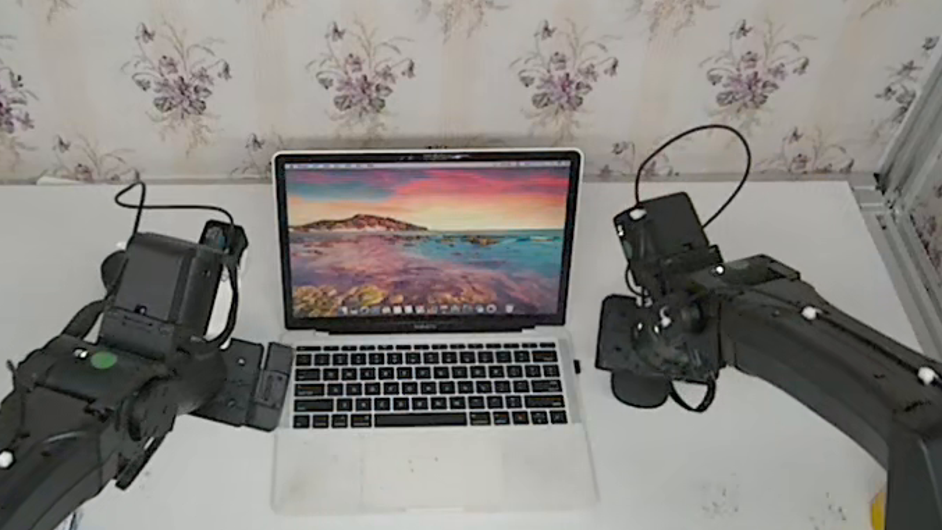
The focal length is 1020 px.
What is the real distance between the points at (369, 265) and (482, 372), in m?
0.160
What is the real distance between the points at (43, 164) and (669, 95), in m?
0.756
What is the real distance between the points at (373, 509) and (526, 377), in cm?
21.7
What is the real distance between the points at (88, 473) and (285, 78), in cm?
68.9
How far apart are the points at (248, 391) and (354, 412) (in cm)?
26.6
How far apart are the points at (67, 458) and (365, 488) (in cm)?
46.3
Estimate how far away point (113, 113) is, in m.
1.197
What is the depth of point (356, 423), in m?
1.006
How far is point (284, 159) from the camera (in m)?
0.986
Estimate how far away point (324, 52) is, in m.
1.146
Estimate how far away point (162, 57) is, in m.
1.146
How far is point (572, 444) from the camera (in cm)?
99.5
